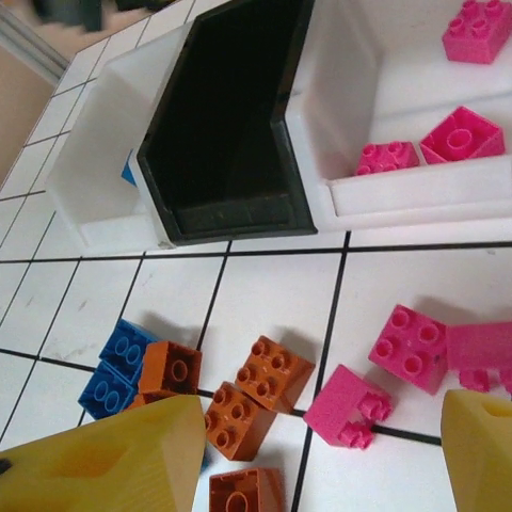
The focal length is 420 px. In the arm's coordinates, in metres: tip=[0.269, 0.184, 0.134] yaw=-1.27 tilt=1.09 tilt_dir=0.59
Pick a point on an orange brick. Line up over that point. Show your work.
Orange brick: at (170, 373)
Spot straight below the gripper: (456, 465)
Gap right in the picture ≈ -0.159 m
Gap up in the picture ≈ 0.059 m
Picture right, in the arm's axes = (cos(yaw), sin(yaw)) = (cos(-1.27), sin(-1.27)) = (0.296, -0.955)
Picture up, in the arm's axes = (-sin(yaw), cos(yaw)) = (0.955, 0.296)
Move = gap right × picture right + gap up × picture up = -0.159 × (0.296, -0.955) + 0.059 × (0.955, 0.296) = (0.009, 0.169) m
Target = tip + move = (0.269, 0.184) + (0.009, 0.169) = (0.278, 0.353) m
Length of the move = √(0.009² + 0.169²) = 0.169 m
Lined up already (within 0.02 m)? 0.169 ≥ 0.02, so no
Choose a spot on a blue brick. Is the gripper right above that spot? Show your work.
Blue brick: at (123, 352)
Spot straight below the gripper: (456, 465)
Gap right in the picture ≈ -0.210 m
Gap up in the picture ≈ 0.081 m
Picture right, in the arm's axes = (cos(yaw), sin(yaw)) = (cos(-1.27), sin(-1.27)) = (0.296, -0.955)
Picture up, in the arm's axes = (-sin(yaw), cos(yaw)) = (0.955, 0.296)
Move = gap right × picture right + gap up × picture up = -0.210 × (0.296, -0.955) + 0.081 × (0.955, 0.296) = (0.015, 0.225) m
Target = tip + move = (0.269, 0.184) + (0.015, 0.225) = (0.284, 0.409) m
Length of the move = √(0.015² + 0.225²) = 0.225 m
Lined up (within 0.02 m)? 0.225 ≥ 0.02, so no
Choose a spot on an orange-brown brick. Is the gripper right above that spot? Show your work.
Orange-brown brick: at (274, 376)
Spot straight below the gripper: (456, 465)
Gap right in the picture ≈ -0.085 m
Gap up in the picture ≈ 0.047 m
Picture right, in the arm's axes = (cos(yaw), sin(yaw)) = (cos(-1.27), sin(-1.27)) = (0.296, -0.955)
Picture up, in the arm's axes = (-sin(yaw), cos(yaw)) = (0.955, 0.296)
Move = gap right × picture right + gap up × picture up = -0.085 × (0.296, -0.955) + 0.047 × (0.955, 0.296) = (0.020, 0.095) m
Target = tip + move = (0.269, 0.184) + (0.020, 0.095) = (0.289, 0.279) m
Length of the move = √(0.020² + 0.095²) = 0.097 m
Lined up (within 0.02 m)? 0.097 ≥ 0.02, so no
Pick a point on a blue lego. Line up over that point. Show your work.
Blue lego: at (109, 395)
Spot straight below the gripper: (456, 465)
Gap right in the picture ≈ -0.217 m
Gap up in the picture ≈ 0.053 m
Picture right, in the arm's axes = (cos(yaw), sin(yaw)) = (cos(-1.27), sin(-1.27)) = (0.296, -0.955)
Picture up, in the arm's axes = (-sin(yaw), cos(yaw)) = (0.955, 0.296)
Move = gap right × picture right + gap up × picture up = -0.217 × (0.296, -0.955) + 0.053 × (0.955, 0.296) = (-0.014, 0.223) m
Target = tip + move = (0.269, 0.184) + (-0.014, 0.223) = (0.255, 0.407) m
Length of the move = √((-0.014)² + 0.223²) = 0.223 m
Lined up already (within 0.02 m)? 0.223 ≥ 0.02, so no
